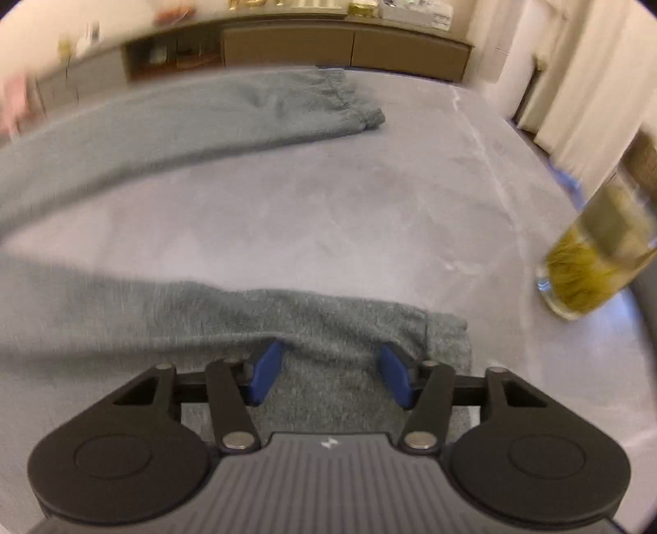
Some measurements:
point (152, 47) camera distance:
106.3 centimeters
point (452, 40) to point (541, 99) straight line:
60.3 centimeters
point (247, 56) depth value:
105.3 centimeters
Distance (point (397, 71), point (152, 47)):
129.0 centimeters
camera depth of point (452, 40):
117.9 centimeters
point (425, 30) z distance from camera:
117.3 centimeters
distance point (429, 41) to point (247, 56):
89.3 centimeters
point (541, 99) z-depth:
119.5 centimeters
